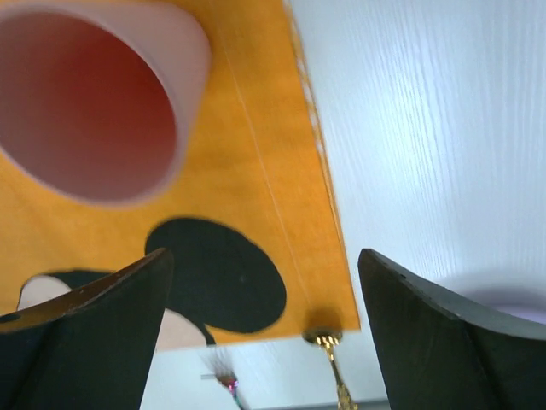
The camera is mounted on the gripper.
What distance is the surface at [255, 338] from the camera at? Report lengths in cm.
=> approximately 38.5 cm
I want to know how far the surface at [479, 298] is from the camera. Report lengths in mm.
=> approximately 322 mm
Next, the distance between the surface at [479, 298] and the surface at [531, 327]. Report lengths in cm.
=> approximately 29.8 cm
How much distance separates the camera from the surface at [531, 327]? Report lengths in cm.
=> approximately 7.0 cm
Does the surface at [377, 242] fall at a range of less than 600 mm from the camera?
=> yes
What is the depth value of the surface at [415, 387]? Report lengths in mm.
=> approximately 94 mm
